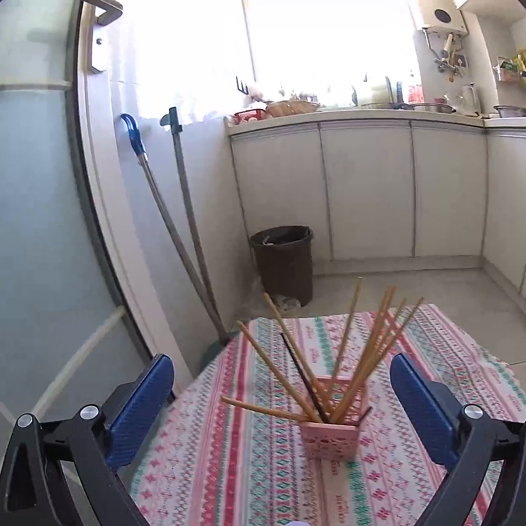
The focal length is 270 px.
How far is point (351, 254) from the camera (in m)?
1.25
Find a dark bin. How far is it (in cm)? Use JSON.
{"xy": [282, 248], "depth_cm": 97.5}
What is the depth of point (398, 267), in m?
1.24
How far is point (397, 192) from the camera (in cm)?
106.1
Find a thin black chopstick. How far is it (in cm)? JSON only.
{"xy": [310, 393], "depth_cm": 27.9}
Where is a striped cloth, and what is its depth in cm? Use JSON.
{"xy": [222, 475], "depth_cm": 28.6}
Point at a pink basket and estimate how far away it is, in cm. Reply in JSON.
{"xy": [335, 442], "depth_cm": 26.3}
